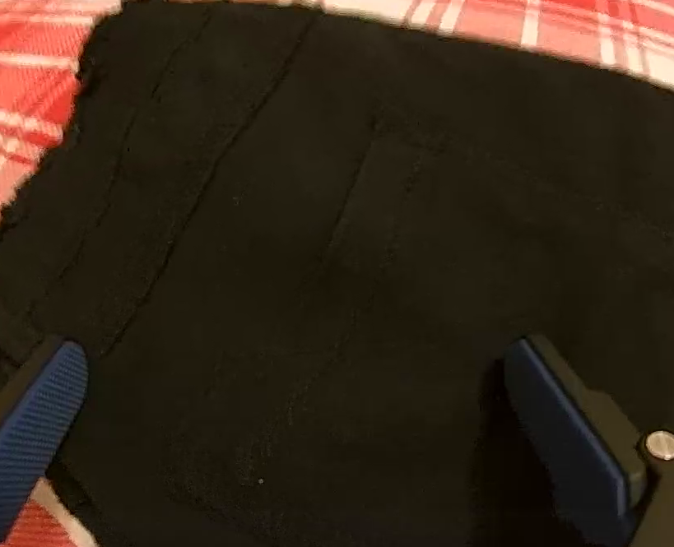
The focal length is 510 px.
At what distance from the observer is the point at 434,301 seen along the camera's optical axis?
120mm

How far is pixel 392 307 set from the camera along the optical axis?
0.120 meters

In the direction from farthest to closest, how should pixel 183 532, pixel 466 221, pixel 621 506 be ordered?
pixel 466 221 → pixel 183 532 → pixel 621 506

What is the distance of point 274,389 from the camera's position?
4.43 inches

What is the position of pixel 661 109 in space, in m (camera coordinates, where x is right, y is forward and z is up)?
(0.109, 0.136, 0.049)

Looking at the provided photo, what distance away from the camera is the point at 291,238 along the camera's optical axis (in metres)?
0.126

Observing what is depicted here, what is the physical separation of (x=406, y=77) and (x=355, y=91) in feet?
0.055

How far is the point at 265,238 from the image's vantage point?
12.6 centimetres

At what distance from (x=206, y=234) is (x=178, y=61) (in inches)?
2.30

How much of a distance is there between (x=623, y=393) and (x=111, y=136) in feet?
0.516

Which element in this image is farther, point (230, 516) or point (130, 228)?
point (130, 228)

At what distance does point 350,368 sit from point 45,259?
88 mm

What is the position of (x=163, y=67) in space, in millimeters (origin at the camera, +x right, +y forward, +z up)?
(-53, 139, 63)

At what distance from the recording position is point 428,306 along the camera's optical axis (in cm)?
12.0

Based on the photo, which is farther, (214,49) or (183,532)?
(214,49)

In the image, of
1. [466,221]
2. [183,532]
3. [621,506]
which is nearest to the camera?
[621,506]

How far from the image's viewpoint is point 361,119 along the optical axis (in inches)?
5.41

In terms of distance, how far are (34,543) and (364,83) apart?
175 mm

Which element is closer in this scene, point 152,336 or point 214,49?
point 152,336

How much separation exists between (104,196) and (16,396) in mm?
69

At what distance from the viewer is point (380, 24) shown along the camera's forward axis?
15.2cm

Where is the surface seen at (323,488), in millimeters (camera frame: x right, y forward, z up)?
(-2, 104, -47)

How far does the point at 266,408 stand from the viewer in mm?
111
